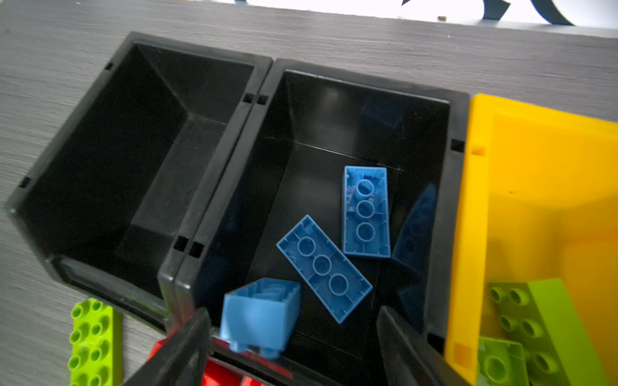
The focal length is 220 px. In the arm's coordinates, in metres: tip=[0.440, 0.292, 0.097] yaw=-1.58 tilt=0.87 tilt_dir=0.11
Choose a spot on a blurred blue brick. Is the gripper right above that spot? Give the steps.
Blurred blue brick: pixel (261, 314)
Going straight down, the gripper lands at: (308, 306)
Gap right in the image ≈ -0.019 m
Gap up in the image ≈ 0.001 m
Image right, in the arm's axes = (cos(yaw), sin(yaw)) = (cos(-1.58), sin(-1.58)) = (-0.009, -1.000)
Image up, in the arm's axes = (-sin(yaw), cos(yaw)) = (1.000, -0.009)
Move = gap right · image right + gap up · image up = -0.019 · (-0.009, -1.000) + 0.001 · (1.000, -0.009) = (0.001, 0.019) m
Goal = tip + move = (0.440, 0.292) + (0.001, 0.019) = (0.441, 0.311) m
Length of the move = √(0.001² + 0.019²) = 0.019 m
Lined up (within 0.02 m)? 0.019 < 0.02, so yes
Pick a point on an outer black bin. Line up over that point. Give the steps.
Outer black bin: pixel (187, 50)
Going straight down, the gripper lands at: (308, 306)
Gap right in the image ≈ -0.080 m
Gap up in the image ≈ 0.164 m
Image right, in the arm's axes = (cos(yaw), sin(yaw)) = (cos(-1.58), sin(-1.58)) = (-0.009, -1.000)
Image up, in the arm's axes = (-sin(yaw), cos(yaw)) = (1.000, -0.009)
Move = gap right · image right + gap up · image up = -0.080 · (-0.009, -1.000) + 0.164 · (1.000, -0.009) = (0.165, 0.079) m
Goal = tip + move = (0.440, 0.292) + (0.165, 0.079) = (0.605, 0.371) m
Length of the move = √(0.165² + 0.079²) = 0.183 m
Lined up before the move (within 0.02 m)? 0.183 ≥ 0.02, so no
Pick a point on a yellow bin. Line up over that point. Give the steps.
Yellow bin: pixel (535, 167)
Going straight down, the gripper lands at: (308, 306)
Gap right in the image ≈ 0.152 m
Gap up in the image ≈ 0.079 m
Image right, in the arm's axes = (cos(yaw), sin(yaw)) = (cos(-1.58), sin(-1.58)) = (-0.009, -1.000)
Image up, in the arm's axes = (-sin(yaw), cos(yaw)) = (1.000, -0.009)
Move = gap right · image right + gap up · image up = 0.152 · (-0.009, -1.000) + 0.079 · (1.000, -0.009) = (0.078, -0.153) m
Goal = tip + move = (0.440, 0.292) + (0.078, -0.153) = (0.518, 0.139) m
Length of the move = √(0.078² + (-0.153)²) = 0.172 m
Lined up before the move (within 0.02 m)? 0.172 ≥ 0.02, so no
